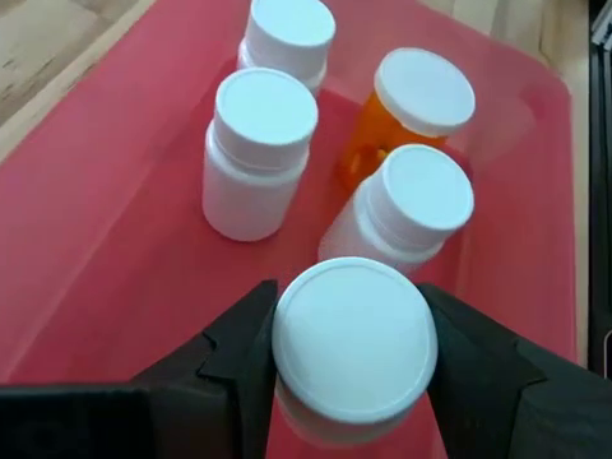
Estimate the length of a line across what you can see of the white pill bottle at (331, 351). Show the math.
True size ≈ 3.5 cm
Endpoints: (273, 351), (437, 351)
Size in the image = 437 - 273 = 164 px
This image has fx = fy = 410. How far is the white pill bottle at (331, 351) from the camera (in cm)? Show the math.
Depth = focal length * true size / size in the image = 410 * 3.5 / 164 = 8.8 cm
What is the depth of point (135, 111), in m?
0.179
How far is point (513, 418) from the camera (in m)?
0.063
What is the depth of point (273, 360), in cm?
9.0
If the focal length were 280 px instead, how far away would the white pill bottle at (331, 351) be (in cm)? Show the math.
Depth = focal length * true size / size in the image = 280 * 3.5 / 164 = 6.0 cm
